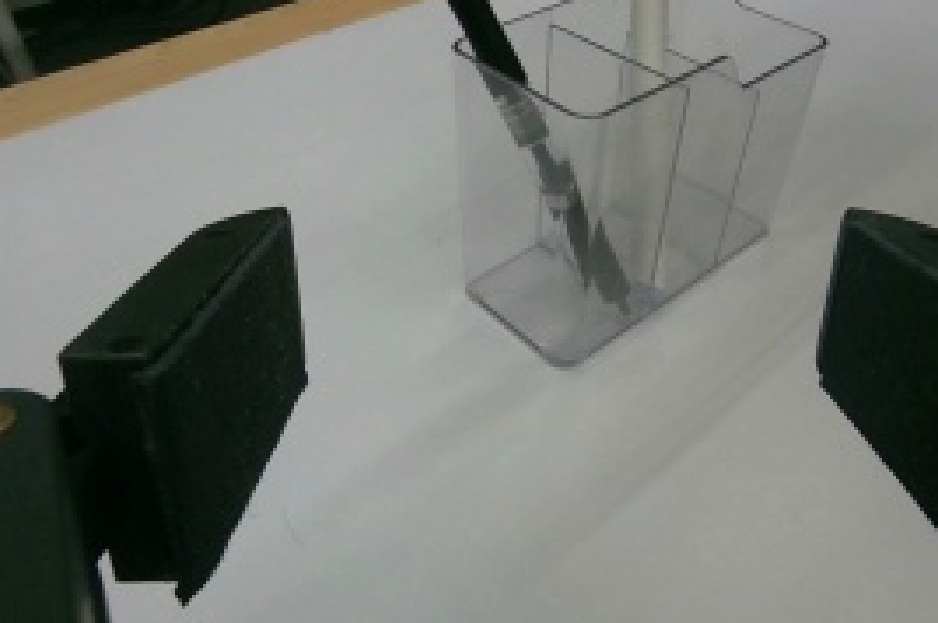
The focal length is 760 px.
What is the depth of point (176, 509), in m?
0.07
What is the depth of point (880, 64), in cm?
44.3
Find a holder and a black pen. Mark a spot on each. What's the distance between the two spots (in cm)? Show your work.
Holder: at (673, 134), depth ≈ 22.9 cm
Black pen: at (600, 271), depth ≈ 24.3 cm
Gap across the image ≈ 4.6 cm
Depth gap = 24.3 - 22.9 = 1.4 cm
Straight-line distance = sqrt(gap across the image^2 + depth gap^2) = sqrt(4.6^2 + 1.4^2) = 4.8 cm
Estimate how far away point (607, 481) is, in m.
0.24
